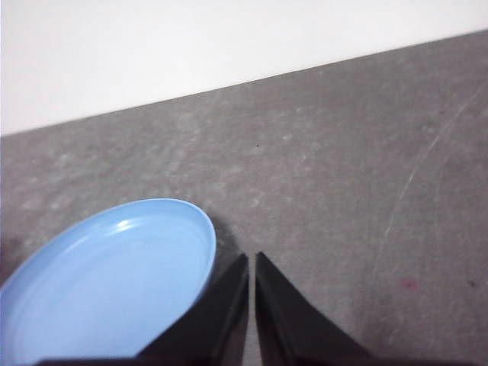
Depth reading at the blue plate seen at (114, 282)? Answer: About 31.0cm from the camera.
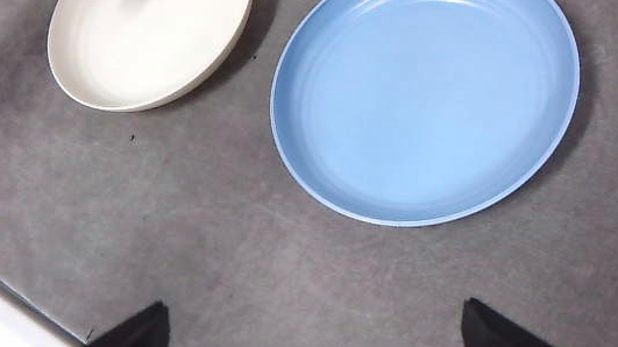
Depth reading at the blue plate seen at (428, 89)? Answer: About 36.4cm from the camera.
